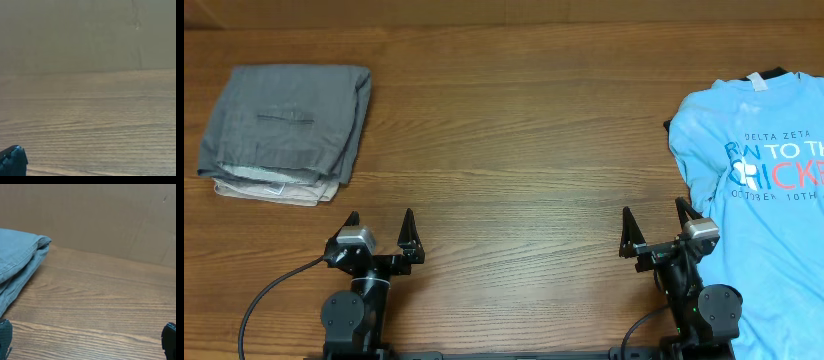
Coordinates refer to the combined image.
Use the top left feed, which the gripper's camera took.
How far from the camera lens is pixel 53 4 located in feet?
2.025

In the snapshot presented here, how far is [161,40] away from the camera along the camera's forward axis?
0.559 metres

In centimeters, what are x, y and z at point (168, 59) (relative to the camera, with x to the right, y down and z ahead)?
(22.9, -8.0, 57.8)

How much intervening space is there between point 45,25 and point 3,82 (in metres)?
0.244

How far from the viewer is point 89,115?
18.65 inches

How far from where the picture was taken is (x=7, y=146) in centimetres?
44.1

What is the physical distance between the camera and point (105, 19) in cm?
58.6

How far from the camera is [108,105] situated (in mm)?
492

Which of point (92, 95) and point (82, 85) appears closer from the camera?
point (92, 95)

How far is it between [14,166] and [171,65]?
0.567m

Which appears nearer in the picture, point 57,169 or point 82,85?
point 57,169

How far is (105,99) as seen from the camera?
0.516 m

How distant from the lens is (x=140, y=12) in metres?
0.541

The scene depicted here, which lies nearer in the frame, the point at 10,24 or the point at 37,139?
the point at 37,139

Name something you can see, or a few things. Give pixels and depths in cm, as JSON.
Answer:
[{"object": "brown wall", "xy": [127, 14], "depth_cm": 55.7}]

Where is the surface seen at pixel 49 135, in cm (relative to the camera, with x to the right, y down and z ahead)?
(-7.2, 9.2, 44.1)

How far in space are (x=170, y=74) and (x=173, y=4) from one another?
0.183 m

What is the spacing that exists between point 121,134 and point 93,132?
5.7cm
